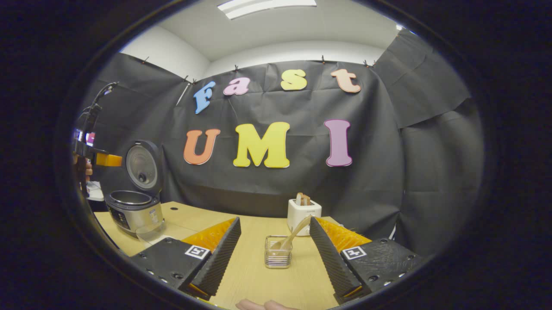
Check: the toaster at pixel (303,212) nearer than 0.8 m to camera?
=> yes
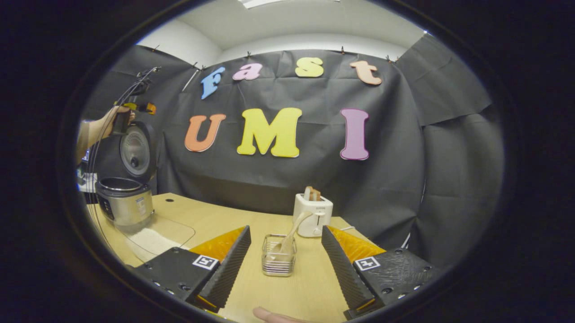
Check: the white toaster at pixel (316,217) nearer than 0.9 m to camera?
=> yes
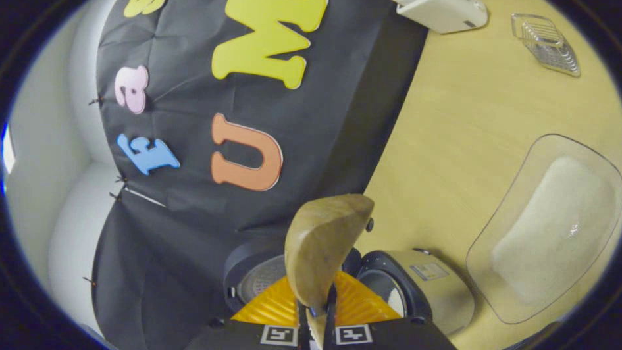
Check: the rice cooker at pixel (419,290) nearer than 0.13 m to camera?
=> no
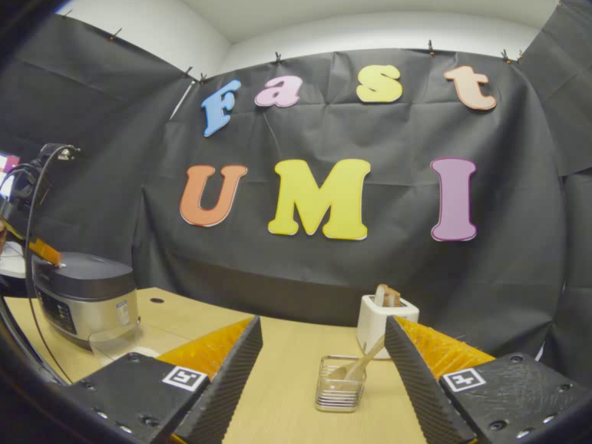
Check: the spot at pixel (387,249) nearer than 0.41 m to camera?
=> no
